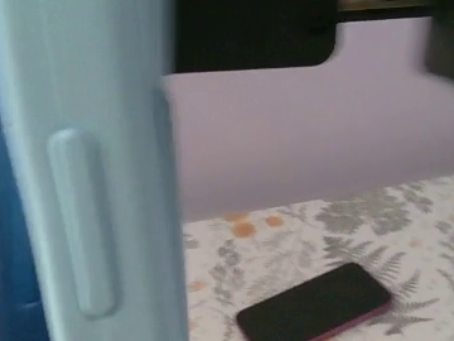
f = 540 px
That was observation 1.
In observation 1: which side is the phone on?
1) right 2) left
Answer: 1)
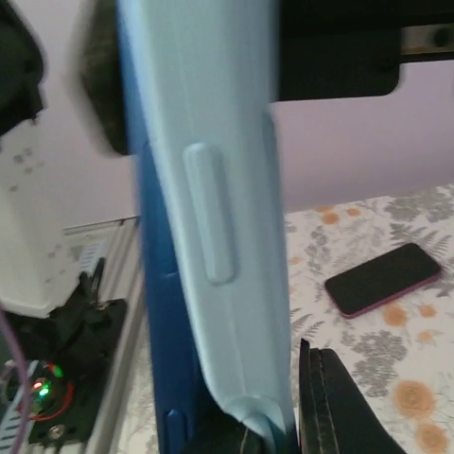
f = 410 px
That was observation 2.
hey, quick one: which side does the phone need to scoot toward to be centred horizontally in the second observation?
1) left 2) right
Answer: 1)
